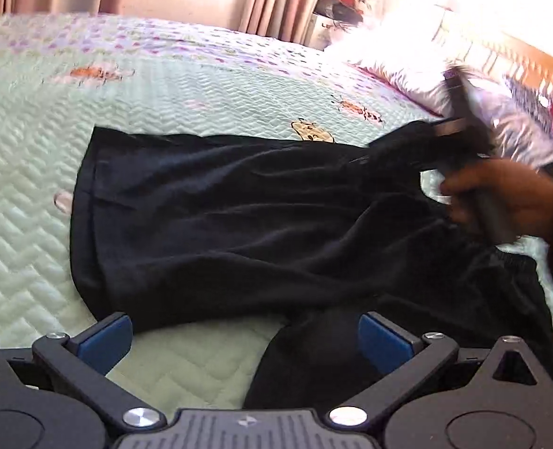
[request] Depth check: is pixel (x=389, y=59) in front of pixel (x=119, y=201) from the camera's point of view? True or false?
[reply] False
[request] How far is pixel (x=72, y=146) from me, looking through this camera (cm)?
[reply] 33.5 cm
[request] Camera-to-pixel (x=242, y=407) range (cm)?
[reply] 17.6 cm
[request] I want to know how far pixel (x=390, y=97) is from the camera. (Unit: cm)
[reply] 118.3 cm
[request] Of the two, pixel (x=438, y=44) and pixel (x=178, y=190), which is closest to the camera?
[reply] Pixel (x=178, y=190)
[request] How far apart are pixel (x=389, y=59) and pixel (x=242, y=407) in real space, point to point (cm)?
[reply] 157.5 cm
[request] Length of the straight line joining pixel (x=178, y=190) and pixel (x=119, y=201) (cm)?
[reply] 5.7 cm
